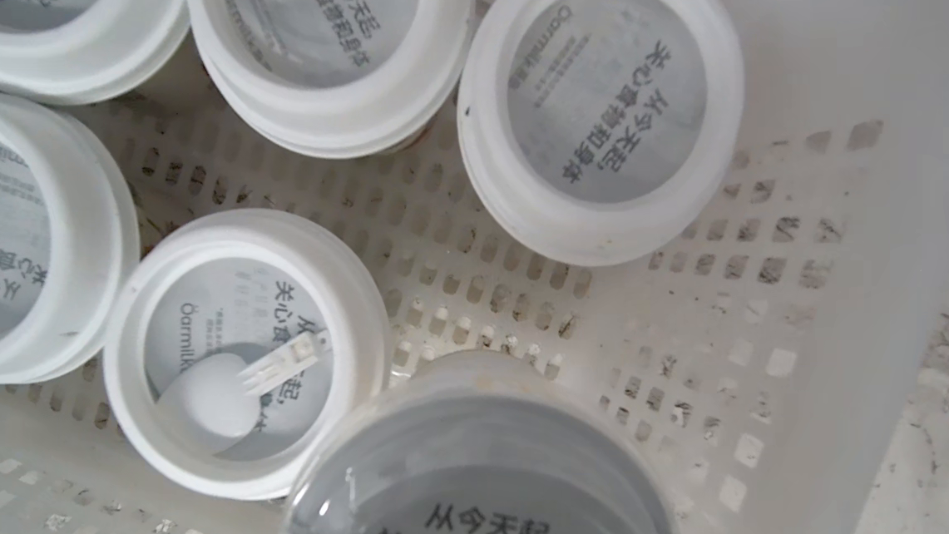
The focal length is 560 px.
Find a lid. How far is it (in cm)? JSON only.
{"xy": [600, 89], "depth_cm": 13.0}
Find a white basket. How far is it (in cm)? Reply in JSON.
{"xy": [1, 529], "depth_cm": 18.6}
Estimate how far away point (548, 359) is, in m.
0.219
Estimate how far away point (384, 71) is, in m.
0.131
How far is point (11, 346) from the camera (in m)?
0.137
